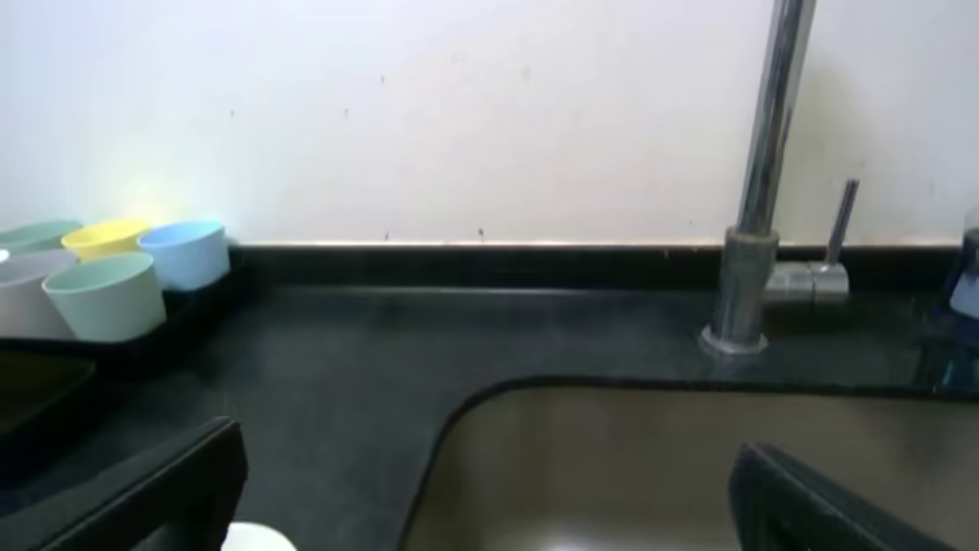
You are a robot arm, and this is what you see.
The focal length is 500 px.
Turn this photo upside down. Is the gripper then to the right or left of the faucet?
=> right
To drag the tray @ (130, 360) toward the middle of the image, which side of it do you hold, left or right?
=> right
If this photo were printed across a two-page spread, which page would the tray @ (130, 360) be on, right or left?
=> left
